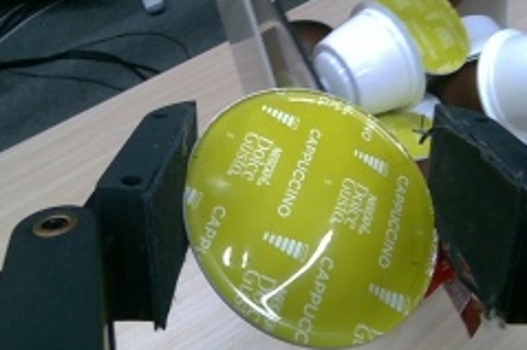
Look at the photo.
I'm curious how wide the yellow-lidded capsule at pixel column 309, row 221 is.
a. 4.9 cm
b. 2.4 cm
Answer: a.
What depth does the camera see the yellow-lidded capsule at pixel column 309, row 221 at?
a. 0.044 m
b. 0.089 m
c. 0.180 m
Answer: b.
